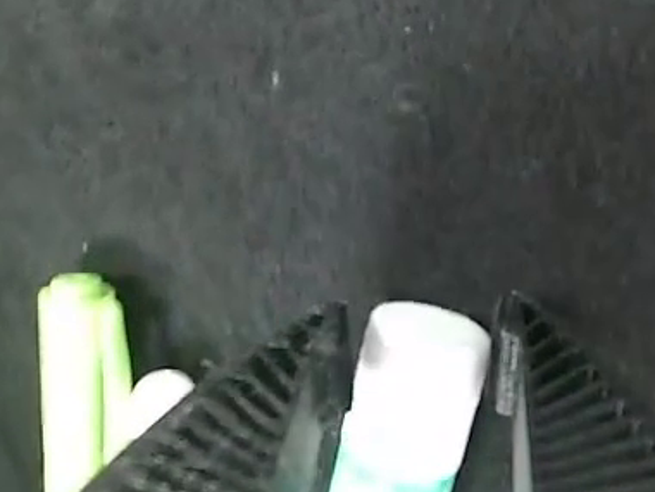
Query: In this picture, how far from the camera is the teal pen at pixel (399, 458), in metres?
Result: 0.124 metres
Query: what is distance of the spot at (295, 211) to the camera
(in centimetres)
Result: 13.5 centimetres
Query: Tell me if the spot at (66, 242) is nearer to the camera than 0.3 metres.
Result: yep
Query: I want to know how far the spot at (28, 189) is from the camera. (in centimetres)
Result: 14.6 centimetres
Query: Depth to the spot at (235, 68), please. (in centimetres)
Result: 13.1 centimetres
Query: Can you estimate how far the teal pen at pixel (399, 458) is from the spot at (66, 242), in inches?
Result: 2.8 inches
